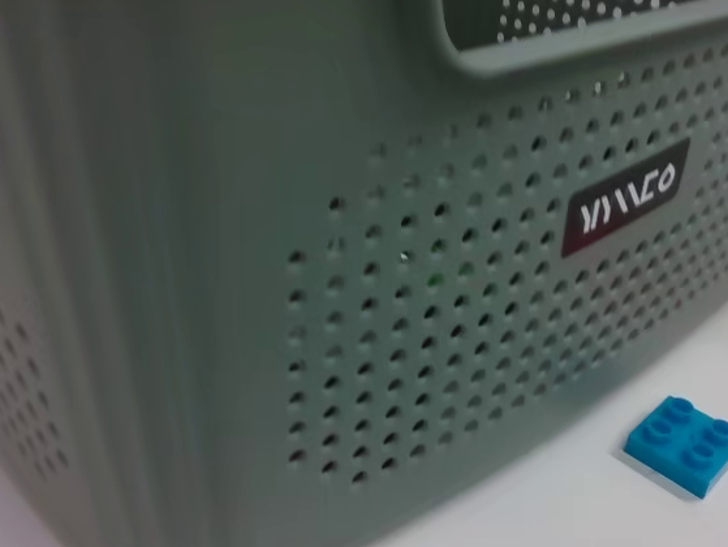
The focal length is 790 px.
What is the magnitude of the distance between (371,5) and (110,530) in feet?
0.484

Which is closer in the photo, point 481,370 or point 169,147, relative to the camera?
point 169,147

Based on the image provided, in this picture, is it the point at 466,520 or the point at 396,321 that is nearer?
the point at 396,321

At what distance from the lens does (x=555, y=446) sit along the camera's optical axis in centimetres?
29.9

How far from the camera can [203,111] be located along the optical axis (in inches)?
5.43

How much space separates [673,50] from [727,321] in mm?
193

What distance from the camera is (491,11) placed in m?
0.468

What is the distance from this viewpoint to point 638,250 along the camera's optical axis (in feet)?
0.865

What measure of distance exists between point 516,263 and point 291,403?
2.92 inches

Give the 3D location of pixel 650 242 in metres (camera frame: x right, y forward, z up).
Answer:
(0.095, 0.264, 0.010)

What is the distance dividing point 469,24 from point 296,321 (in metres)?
0.343

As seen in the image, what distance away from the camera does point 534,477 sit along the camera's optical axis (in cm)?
28.6

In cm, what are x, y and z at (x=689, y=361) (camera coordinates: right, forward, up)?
(14.1, 34.4, -3.8)

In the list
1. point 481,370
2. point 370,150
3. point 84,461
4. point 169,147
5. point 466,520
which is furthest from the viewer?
point 466,520

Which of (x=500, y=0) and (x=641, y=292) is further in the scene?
(x=500, y=0)

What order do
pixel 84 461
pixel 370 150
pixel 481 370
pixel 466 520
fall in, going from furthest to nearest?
pixel 466 520 > pixel 481 370 > pixel 84 461 > pixel 370 150

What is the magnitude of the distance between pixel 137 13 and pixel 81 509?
14.2cm

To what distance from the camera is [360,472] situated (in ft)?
0.744

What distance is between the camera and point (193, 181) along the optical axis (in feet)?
0.477

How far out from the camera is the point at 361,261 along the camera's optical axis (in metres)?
0.183

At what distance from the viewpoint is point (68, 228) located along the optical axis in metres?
0.150

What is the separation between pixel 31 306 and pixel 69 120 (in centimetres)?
5.1

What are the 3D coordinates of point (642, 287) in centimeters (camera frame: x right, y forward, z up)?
(9.7, 27.6, -0.5)
